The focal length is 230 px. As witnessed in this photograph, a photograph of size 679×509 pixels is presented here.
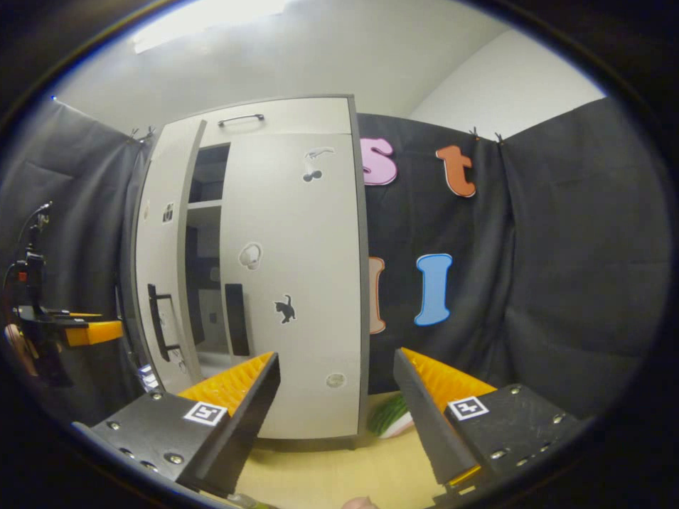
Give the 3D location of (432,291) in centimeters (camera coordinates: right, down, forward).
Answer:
(36.6, 16.1, 83.0)

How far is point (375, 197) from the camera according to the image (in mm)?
808

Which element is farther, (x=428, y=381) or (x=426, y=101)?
(x=426, y=101)

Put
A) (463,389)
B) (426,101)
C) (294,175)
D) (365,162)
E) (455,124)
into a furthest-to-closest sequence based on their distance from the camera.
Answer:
(426,101) → (455,124) → (365,162) → (294,175) → (463,389)

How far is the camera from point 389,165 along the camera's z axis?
2.682 feet

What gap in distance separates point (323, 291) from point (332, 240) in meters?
0.103

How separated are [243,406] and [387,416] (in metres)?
0.764

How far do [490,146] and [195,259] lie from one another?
147.8cm

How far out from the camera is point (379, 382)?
810mm

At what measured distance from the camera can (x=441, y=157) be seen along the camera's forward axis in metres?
0.848

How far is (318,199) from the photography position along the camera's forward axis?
15.97 inches

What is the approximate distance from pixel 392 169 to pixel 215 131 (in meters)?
0.646

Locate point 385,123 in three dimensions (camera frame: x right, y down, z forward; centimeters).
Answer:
(20.2, -64.9, 82.9)

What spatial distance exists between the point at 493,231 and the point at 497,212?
10.9cm

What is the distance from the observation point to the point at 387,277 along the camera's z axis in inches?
31.85

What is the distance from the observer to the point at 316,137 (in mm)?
412

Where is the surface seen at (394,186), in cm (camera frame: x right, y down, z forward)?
(20.9, -29.4, 81.7)

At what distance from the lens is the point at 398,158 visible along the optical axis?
824mm

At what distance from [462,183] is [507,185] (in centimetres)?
31.5

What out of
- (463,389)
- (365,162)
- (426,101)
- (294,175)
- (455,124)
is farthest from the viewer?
(426,101)

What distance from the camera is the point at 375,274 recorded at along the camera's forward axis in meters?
0.804

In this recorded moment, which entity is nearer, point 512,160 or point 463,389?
point 463,389

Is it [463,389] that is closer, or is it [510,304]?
[463,389]
